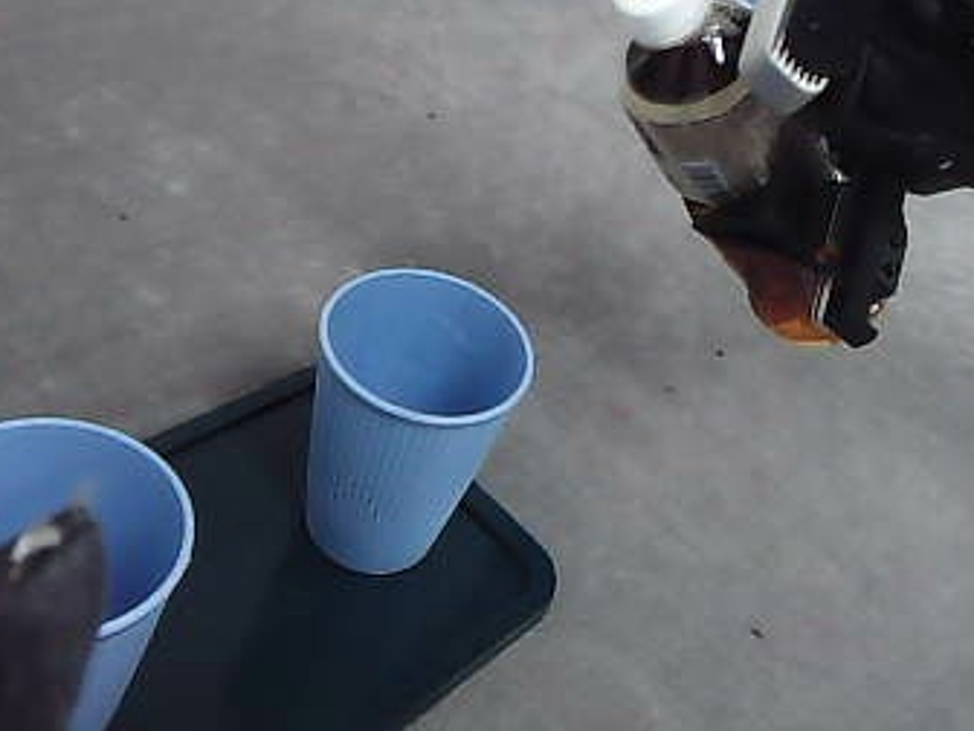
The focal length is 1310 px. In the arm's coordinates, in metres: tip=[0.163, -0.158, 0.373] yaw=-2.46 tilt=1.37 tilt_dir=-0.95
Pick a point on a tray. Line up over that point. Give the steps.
Tray: pixel (291, 662)
Where the gripper would land: below the picture
Offset right in the picture ≈ -0.026 m
Offset up in the picture ≈ 0.253 m
Picture right, in the arm's axes = (cos(yaw), sin(yaw)) = (cos(-2.46), sin(-2.46)) = (-0.777, -0.630)
Picture up, in the arm's axes = (-sin(yaw), cos(yaw)) = (0.630, -0.777)
Move = offset right × picture right + offset up × picture up = -0.026 × (-0.777, -0.630) + 0.253 × (0.630, -0.777) = (0.180, -0.180) m
New position = tip + move = (0.163, -0.158) + (0.180, -0.180) = (0.343, -0.338) m
Length of the move = √(0.180² + (-0.180)²) = 0.255 m
Lined up before the move (within 0.02 m)? 0.255 ≥ 0.02, so no
